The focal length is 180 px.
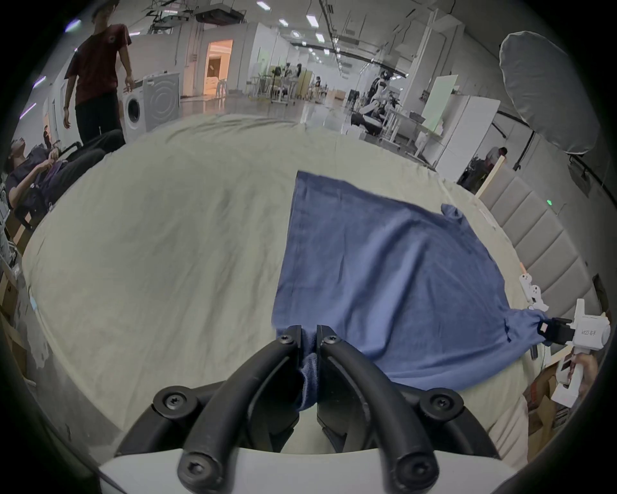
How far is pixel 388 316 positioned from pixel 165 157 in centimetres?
65.0

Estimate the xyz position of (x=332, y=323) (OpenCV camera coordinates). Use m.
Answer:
(0.028, 0.089, 0.202)

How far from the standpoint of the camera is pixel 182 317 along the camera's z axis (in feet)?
0.553

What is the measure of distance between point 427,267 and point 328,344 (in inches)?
12.74

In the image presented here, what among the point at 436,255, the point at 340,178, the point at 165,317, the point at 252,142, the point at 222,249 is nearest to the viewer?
the point at 165,317

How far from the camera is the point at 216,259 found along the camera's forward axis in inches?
8.99

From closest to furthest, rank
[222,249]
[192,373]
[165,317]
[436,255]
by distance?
[192,373]
[165,317]
[222,249]
[436,255]

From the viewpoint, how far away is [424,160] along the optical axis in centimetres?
317.2

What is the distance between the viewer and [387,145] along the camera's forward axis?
3092 millimetres

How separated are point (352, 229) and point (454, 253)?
0.304m

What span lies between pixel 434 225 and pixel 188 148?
75.2cm

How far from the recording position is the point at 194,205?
0.930 ft

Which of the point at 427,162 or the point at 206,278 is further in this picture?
the point at 427,162

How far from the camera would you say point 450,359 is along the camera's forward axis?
0.621ft

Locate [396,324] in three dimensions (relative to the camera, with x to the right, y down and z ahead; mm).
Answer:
(122, 107, 222)

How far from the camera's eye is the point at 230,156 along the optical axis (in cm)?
42.8

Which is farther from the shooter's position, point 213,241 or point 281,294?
point 213,241

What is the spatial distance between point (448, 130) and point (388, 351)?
4122 millimetres

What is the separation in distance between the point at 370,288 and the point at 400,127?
573.4 centimetres

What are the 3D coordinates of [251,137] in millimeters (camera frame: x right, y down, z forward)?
(-200, -386, 547)

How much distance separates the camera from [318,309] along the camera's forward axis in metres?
0.213

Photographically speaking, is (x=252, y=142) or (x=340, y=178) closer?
(x=340, y=178)

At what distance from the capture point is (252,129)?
611 millimetres
